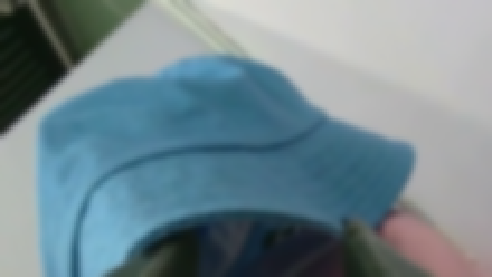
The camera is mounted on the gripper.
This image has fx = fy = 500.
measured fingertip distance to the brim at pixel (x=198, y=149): 5.0 cm
